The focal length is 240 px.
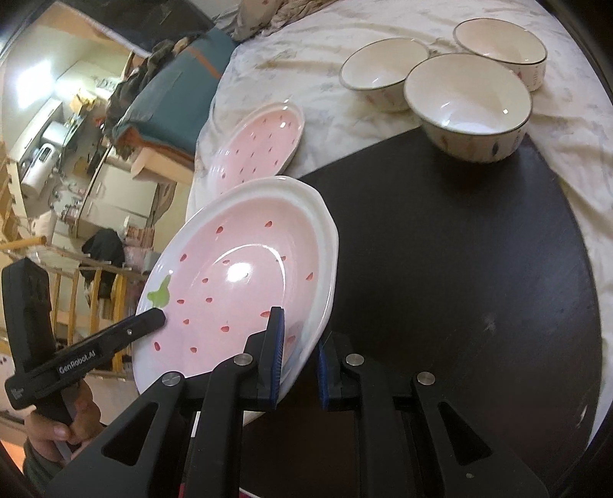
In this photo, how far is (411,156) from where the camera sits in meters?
0.20

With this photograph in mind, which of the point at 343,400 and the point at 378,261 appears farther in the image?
the point at 378,261

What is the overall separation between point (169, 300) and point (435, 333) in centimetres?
22.3

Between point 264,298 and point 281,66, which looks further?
point 281,66

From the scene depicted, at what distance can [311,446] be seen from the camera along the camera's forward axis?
0.17 meters

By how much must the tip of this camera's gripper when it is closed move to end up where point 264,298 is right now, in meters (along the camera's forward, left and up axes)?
(0.029, 0.023, 0.007)

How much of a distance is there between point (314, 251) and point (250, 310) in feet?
0.22

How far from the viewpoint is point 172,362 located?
0.529ft

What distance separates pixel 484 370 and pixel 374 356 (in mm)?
91

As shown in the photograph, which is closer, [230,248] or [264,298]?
[264,298]

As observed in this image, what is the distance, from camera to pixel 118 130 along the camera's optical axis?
35.4 cm

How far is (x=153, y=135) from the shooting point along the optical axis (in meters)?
0.41

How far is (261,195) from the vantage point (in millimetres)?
164

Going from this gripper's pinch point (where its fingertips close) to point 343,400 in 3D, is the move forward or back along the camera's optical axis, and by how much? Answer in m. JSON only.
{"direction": "back", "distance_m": 0.066}

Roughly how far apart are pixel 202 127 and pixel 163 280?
0.50 meters

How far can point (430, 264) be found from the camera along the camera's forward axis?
0.532 ft

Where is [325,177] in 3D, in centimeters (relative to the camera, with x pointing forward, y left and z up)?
(25.3, -3.1, 8.6)

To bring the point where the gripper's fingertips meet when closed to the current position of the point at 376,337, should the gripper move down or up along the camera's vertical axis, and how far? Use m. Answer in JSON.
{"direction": "down", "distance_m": 0.029}

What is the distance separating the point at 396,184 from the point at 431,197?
0.122 ft

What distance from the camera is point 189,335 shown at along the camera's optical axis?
174 millimetres

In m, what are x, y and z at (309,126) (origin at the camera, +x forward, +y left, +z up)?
(0.295, -0.017, 0.179)

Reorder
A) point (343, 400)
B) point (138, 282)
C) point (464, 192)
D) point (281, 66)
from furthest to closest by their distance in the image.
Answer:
point (138, 282), point (281, 66), point (464, 192), point (343, 400)

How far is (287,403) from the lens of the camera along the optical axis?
202mm

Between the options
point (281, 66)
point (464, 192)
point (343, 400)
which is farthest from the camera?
point (281, 66)

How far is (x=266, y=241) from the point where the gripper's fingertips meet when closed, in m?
0.07

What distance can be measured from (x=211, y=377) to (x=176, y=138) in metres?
0.56

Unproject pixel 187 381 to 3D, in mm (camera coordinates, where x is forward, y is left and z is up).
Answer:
(67, 38, -44)
